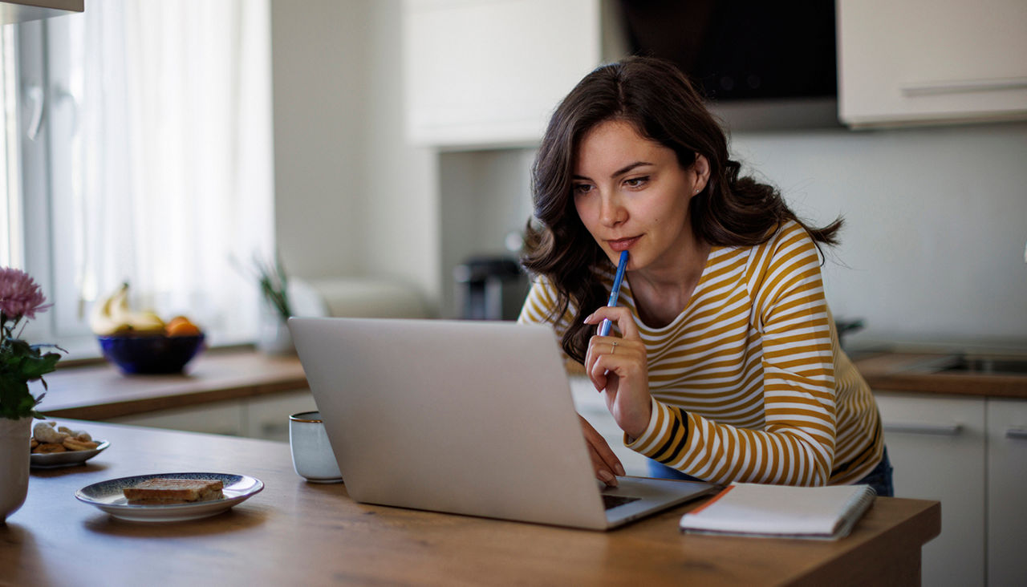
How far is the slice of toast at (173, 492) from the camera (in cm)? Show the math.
Edges: (122, 490), (223, 490)
Physical size ≈ 10.6 cm
Apparent size = 223 − 122 = 101 px
Focal length ≈ 1000 px
Depth = focal length × physical size / apparent size = 1000 × 10.6 / 101 = 105.0 cm
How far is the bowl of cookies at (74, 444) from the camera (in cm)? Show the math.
Edges: (30, 444), (109, 444)
Physical size ≈ 10.6 cm
Apparent size = 109 − 30 = 79 px
Depth = focal length × physical size / apparent size = 1000 × 10.6 / 79 = 134.2 cm
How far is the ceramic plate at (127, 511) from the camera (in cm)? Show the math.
Edges: (75, 492), (260, 492)
Physical size ≈ 19.5 cm
Apparent size = 260 − 75 = 185 px
Depth = focal length × physical size / apparent size = 1000 × 19.5 / 185 = 105.4 cm
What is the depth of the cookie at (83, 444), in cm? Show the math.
Edges: (62, 442), (97, 447)
Physical size ≈ 4.8 cm
Apparent size = √((97 − 62)² + (447 − 442)²) = 35 px
Depth = focal length × physical size / apparent size = 1000 × 4.8 / 35 = 137.1 cm
